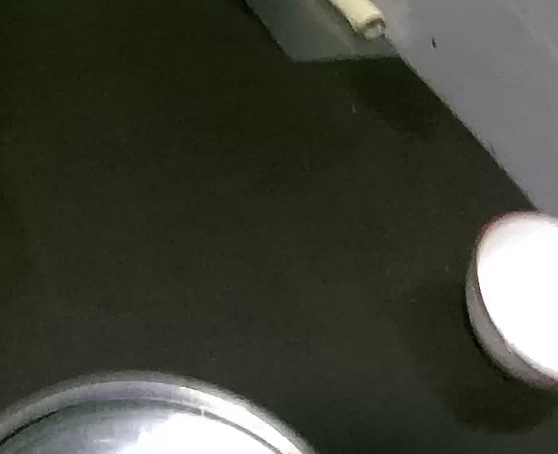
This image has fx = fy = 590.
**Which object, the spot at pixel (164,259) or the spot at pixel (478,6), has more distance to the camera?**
the spot at pixel (478,6)

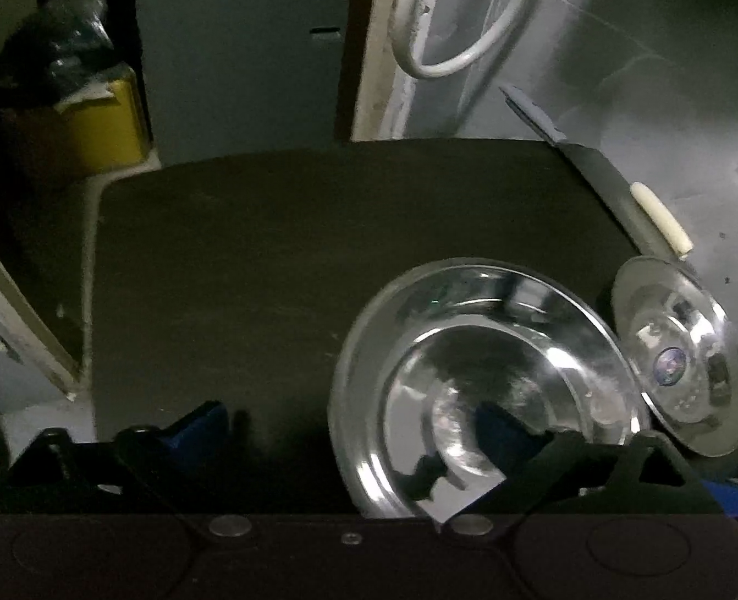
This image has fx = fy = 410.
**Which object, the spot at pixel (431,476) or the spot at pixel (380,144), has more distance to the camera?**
the spot at pixel (380,144)

